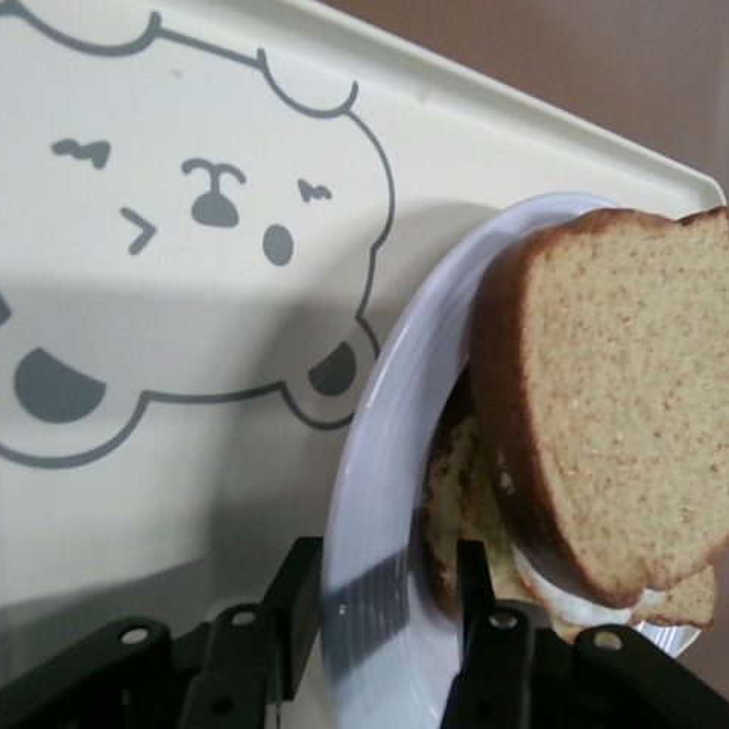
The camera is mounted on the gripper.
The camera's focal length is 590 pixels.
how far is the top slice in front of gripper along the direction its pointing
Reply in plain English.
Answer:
About 0.007 m.
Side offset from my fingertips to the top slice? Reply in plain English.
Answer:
0.070 m to the right to line up with the top slice.
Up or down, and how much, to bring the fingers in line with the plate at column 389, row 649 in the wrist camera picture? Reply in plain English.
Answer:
I'd say 0.010 m down.
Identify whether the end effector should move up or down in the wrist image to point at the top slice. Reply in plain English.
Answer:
Up from the camera's view.
